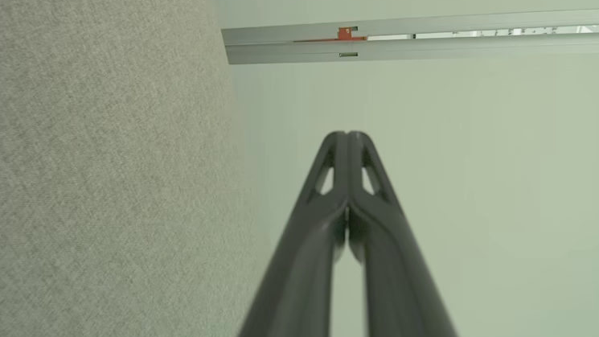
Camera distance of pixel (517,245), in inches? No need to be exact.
It's 38 inches away.
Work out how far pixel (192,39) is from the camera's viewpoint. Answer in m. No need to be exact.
It's about 0.34 meters away.
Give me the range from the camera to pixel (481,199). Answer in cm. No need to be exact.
Its depth is about 89 centimeters.
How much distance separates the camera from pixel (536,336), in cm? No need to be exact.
About 116 centimeters from the camera.
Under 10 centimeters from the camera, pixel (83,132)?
no
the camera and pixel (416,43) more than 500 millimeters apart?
yes
